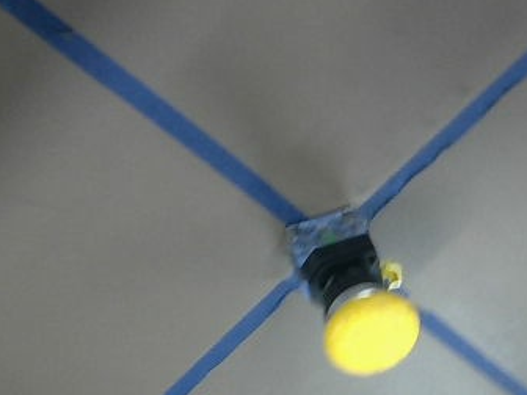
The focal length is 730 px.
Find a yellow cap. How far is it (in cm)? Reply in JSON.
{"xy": [372, 329], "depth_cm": 28.8}
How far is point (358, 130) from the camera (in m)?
0.290
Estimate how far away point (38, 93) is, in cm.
25.4
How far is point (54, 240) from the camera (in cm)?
28.5
